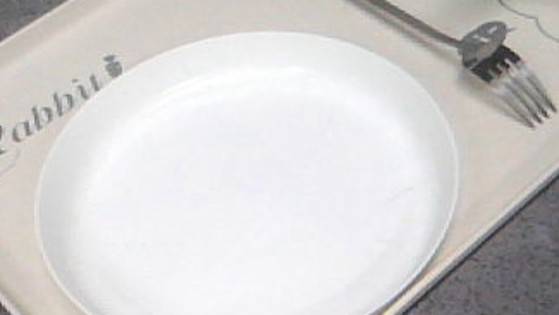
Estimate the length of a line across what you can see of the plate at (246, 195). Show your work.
Real size ≈ 18.1 cm
Edge pixels: (38, 196), (456, 196)
Size in the image = 456 - 38 = 418 px
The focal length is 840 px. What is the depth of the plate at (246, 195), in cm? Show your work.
Distance = focal length · real size / size in the image = 840 · 18.1 / 418 = 36.4 cm
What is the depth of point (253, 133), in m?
0.40
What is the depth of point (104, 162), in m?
0.40
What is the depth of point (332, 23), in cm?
44.6
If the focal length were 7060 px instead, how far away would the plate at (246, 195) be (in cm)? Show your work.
Distance = focal length · real size / size in the image = 7060 · 18.1 / 418 = 305.7 cm
